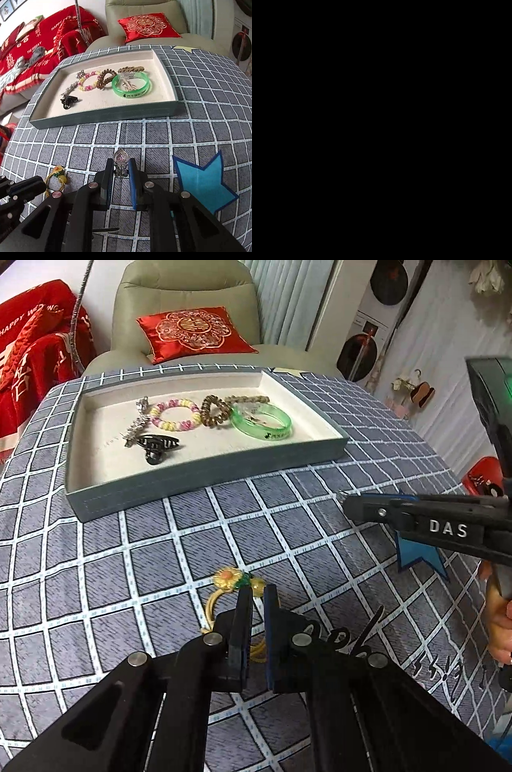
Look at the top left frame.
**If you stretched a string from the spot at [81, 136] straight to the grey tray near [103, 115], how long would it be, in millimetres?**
Roughly 54 mm.

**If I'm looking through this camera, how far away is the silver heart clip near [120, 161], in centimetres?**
Somewhere near 12.5 cm.

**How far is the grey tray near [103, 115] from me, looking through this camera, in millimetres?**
I'd estimate 184 mm.

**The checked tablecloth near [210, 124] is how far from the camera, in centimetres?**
16.8 cm from the camera.

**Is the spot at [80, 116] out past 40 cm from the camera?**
no

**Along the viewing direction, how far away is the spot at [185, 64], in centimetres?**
Maybe 27.1 cm.

